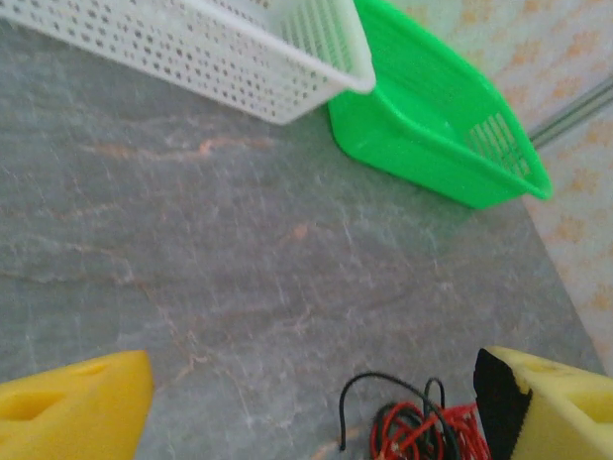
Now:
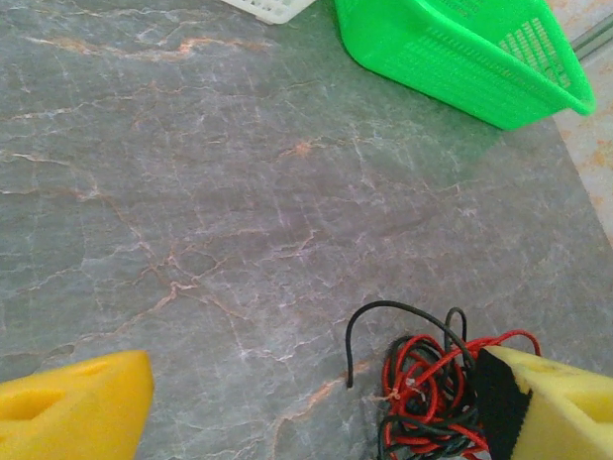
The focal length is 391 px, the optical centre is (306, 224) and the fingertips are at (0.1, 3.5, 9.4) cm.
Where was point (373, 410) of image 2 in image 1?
out of view
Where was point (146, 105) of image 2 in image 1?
[171, 199]
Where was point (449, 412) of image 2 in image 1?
out of view
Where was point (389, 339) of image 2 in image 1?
[376, 407]
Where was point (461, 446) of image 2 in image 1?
out of view
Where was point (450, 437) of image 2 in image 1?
out of view
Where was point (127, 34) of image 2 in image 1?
[158, 139]
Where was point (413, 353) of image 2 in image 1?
[397, 419]
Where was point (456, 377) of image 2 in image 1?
[436, 442]
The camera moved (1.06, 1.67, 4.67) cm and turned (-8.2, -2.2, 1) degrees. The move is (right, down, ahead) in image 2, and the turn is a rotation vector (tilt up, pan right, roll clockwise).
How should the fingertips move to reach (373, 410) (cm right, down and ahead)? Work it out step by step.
In image 1: out of view, so can't triangulate
Estimated depth: about 24.9 cm
Right of the camera: about 4.3 cm
Down from the camera: about 12.0 cm
From the fingertips = (right, down, depth) - fingertips = (4.3, 12.0, 24.9) - (0.1, 3.5, 9.4) = (4.2, 8.5, 15.5) cm
If I closed now, would that point be between the fingertips? no
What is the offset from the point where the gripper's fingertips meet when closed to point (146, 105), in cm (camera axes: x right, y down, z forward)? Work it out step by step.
In image 1: (171, 199)
Lens distortion: small
With the camera's turn undone = (171, 199) rotated by (8.2, 2.2, -1) degrees = (184, 145)
Parallax in y = 145 - 105 = 40 px
Pixels from centre = 145 - 224 = -79 px
Depth = (focal length * move down - pixels from centre * move ahead) / parallax = (391 * 1.67 - (-79) * 4.67) / 40 = (652.97 - (-368.93)) / 40 = 1021.9 / 40 = 25.5 cm
Right of the camera = (x - centre x) * depth / focal length = (146 - 306) * 25.5 / 391 = -10.4 cm
Down from the camera = (y - centre y) * depth / focal length = (105 - 224) * 25.5 / 391 = -7.8 cm
From the fingertips = (right, down, depth) - fingertips = (-10.4, -7.8, 25.5) - (0.1, 3.5, 9.4) = (-10.5, -11.3, 16.1) cm
If I closed now, would that point be between the fingertips? no
